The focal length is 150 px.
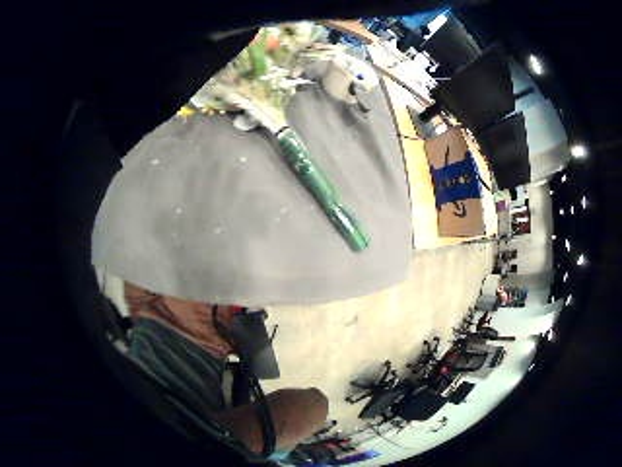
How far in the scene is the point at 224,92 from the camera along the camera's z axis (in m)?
0.17

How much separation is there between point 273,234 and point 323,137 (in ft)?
0.66

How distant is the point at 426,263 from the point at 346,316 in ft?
3.62

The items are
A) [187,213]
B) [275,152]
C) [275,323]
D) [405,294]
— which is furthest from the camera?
[405,294]

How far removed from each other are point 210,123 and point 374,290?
429 millimetres

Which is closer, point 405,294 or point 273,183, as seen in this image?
point 273,183

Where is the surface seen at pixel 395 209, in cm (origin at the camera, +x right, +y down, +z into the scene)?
(17.6, -0.8, 29.9)

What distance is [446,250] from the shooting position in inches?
61.48

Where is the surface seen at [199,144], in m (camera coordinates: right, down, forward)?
(-0.184, -0.109, 0.190)

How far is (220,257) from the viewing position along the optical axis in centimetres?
18.5

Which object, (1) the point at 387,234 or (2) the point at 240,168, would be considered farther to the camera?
(1) the point at 387,234

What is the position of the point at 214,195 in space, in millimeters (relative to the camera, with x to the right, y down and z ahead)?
(-145, -25, 193)

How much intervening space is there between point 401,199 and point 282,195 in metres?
0.25

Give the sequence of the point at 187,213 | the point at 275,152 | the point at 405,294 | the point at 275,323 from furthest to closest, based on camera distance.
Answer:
the point at 405,294
the point at 275,323
the point at 275,152
the point at 187,213

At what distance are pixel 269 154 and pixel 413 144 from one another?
494 mm

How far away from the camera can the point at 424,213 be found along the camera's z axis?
0.40 meters

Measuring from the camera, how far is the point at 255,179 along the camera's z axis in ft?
0.72

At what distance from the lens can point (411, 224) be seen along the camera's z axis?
0.31 m

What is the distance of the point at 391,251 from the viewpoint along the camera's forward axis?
0.931 ft

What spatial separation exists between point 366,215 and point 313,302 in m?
0.18

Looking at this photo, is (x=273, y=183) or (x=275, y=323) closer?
(x=273, y=183)

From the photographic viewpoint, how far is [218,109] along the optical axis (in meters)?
0.20

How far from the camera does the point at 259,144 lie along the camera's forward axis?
0.755 ft
